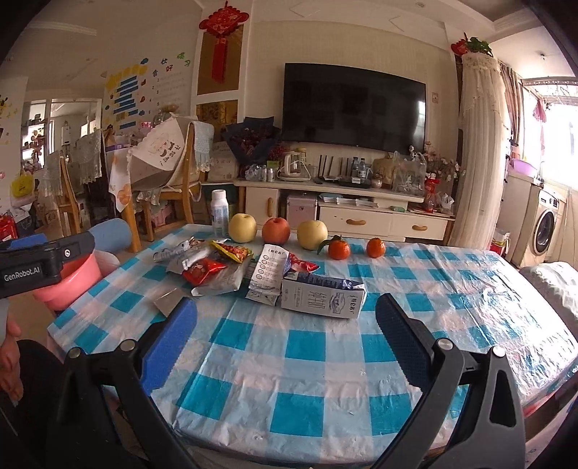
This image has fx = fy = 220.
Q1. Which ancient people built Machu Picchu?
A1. The Inca

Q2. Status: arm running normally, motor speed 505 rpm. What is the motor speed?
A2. The motor speed is 505 rpm.

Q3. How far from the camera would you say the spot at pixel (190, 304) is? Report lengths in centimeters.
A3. 10

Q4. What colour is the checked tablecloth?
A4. The checked tablecloth is blue and white.

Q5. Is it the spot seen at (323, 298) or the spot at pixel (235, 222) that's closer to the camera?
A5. spot seen at (323, 298)

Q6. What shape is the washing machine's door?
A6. Round

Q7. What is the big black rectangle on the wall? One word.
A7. Television

